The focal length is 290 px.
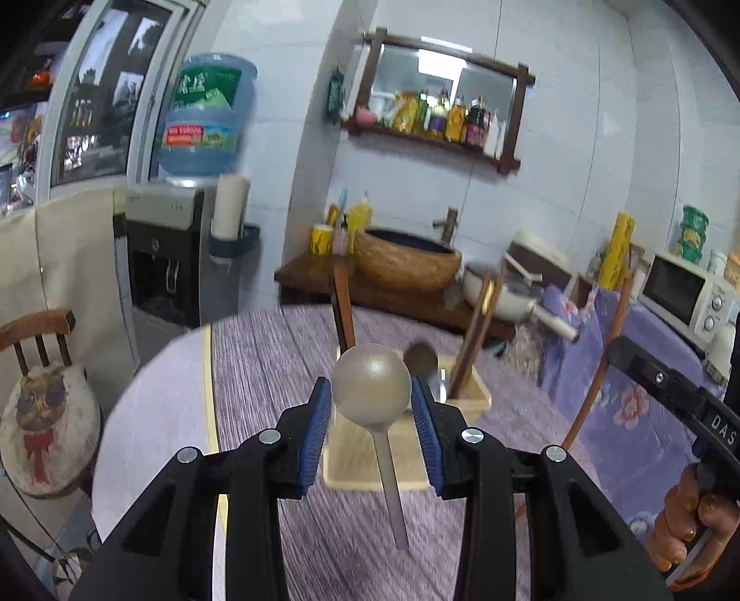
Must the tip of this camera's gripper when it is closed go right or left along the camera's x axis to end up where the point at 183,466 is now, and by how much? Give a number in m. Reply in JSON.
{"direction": "left", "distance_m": 0.053}

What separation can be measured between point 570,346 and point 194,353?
988 millimetres

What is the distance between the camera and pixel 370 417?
0.113m

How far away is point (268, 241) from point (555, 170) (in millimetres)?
1252

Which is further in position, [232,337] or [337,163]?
[337,163]

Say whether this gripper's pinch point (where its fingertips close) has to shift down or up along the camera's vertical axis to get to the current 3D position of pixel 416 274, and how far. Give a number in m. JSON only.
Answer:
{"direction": "up", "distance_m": 0.143}

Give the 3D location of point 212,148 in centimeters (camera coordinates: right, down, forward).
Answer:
(-43.6, -44.6, 59.8)

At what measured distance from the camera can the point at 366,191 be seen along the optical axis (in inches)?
45.13

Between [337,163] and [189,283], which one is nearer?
[189,283]

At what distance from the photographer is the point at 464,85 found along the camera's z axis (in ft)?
2.921

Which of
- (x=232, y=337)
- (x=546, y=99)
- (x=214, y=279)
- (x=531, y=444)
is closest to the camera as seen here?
(x=531, y=444)

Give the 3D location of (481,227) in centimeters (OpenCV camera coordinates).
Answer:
(48.3, -36.4, 114.3)

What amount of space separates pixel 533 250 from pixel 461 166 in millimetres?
462

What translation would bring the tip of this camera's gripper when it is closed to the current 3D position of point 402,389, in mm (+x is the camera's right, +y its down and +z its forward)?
(13, -1, -13)

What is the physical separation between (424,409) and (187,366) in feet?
1.376

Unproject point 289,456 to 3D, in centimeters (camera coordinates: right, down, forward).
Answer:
(-2.4, 4.2, 7.2)

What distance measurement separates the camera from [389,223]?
3.899ft

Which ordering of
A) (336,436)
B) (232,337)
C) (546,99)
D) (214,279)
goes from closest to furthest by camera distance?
(336,436) → (232,337) → (214,279) → (546,99)

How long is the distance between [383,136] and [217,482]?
1.263 meters

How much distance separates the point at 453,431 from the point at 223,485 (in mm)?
73

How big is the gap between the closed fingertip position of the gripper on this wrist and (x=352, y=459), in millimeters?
168

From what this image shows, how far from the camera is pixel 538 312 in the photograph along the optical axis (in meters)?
0.754

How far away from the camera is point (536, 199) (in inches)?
41.37

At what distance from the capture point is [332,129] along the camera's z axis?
0.951 metres

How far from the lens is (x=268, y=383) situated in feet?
1.320

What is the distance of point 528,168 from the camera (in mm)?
1001
